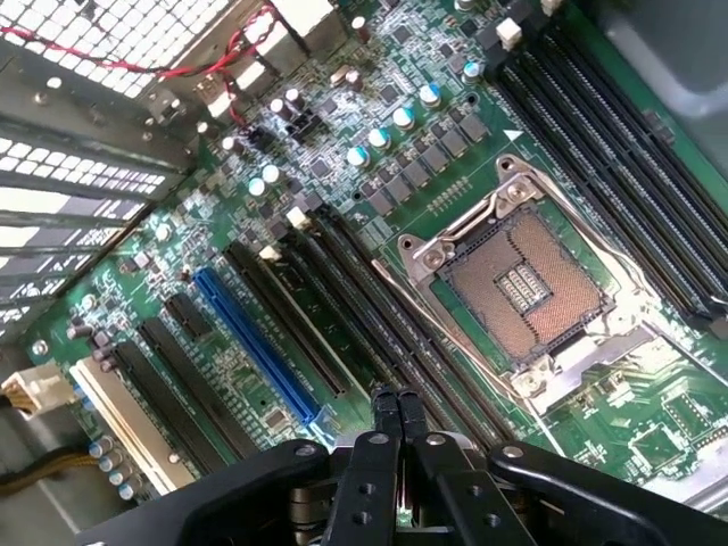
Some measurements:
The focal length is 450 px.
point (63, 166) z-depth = 15.7 cm
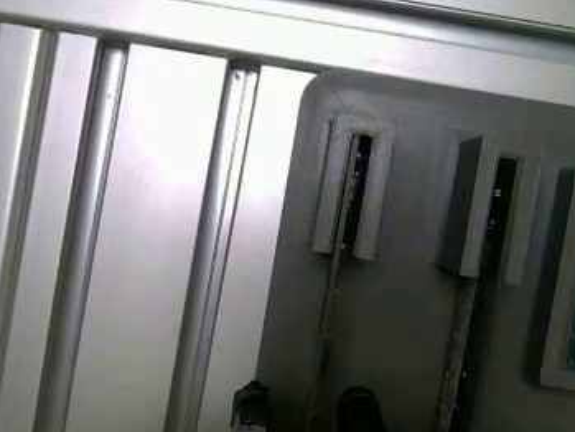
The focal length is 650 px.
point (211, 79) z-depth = 18.7 cm
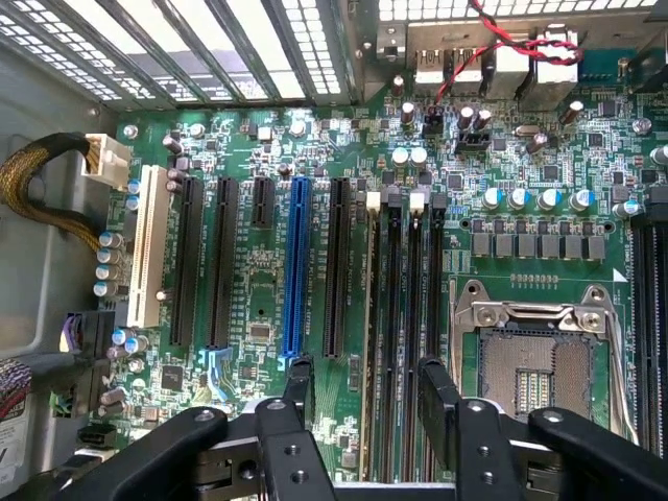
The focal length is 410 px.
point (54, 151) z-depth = 17.4 cm
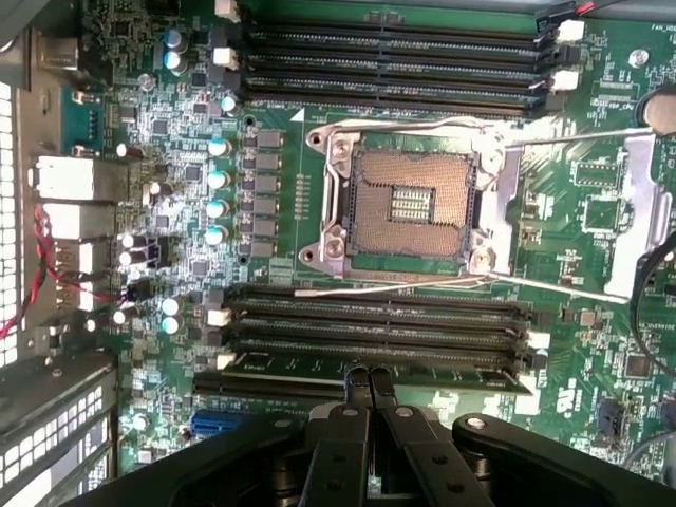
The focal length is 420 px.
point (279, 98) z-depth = 19.3 cm
